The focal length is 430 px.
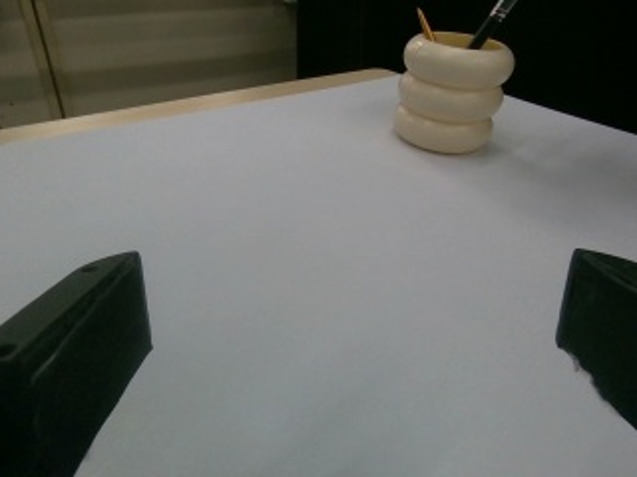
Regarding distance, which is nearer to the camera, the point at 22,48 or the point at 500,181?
the point at 500,181

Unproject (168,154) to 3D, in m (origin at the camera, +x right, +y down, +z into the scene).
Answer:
(-0.136, -0.076, 0.386)

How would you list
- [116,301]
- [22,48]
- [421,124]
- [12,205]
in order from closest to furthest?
[116,301]
[12,205]
[421,124]
[22,48]

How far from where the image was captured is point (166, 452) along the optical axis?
0.171m

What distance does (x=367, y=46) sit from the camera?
1.534 metres

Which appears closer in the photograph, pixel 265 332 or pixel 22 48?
pixel 265 332

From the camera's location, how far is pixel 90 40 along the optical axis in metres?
1.339

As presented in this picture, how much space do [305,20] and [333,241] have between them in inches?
53.73

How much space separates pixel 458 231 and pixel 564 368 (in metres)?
0.123

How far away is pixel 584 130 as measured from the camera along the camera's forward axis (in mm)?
530

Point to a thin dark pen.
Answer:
[494,20]

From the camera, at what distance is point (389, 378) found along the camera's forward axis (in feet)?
0.688

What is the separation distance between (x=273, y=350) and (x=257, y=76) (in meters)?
1.767

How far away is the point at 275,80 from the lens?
6.146 feet

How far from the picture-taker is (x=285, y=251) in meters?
0.284

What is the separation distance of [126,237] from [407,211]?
0.205 metres

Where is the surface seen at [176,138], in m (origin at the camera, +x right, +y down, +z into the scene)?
(-0.138, -0.097, 0.414)

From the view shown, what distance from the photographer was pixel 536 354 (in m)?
0.230
